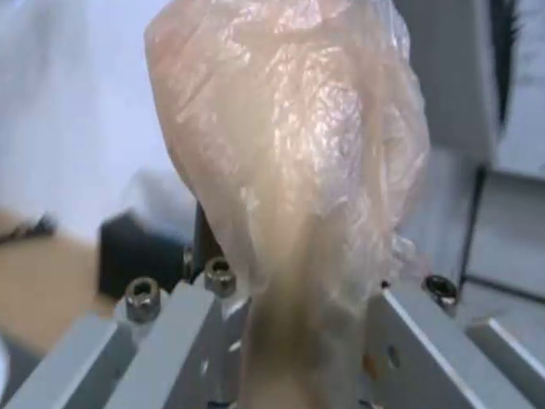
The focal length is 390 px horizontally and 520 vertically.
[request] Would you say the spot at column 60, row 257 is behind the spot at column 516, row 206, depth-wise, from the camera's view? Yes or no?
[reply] No
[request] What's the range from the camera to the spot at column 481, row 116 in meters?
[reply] The spot at column 481, row 116 has a depth from the camera of 1.43 m.
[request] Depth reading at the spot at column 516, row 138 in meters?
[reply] The range from the camera to the spot at column 516, row 138 is 2.34 m.
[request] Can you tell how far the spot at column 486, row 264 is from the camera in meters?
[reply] The spot at column 486, row 264 is at a depth of 2.61 m.
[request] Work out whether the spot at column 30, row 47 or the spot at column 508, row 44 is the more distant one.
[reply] Given the spot at column 30, row 47 and the spot at column 508, row 44, the farther one from the lens is the spot at column 508, row 44.
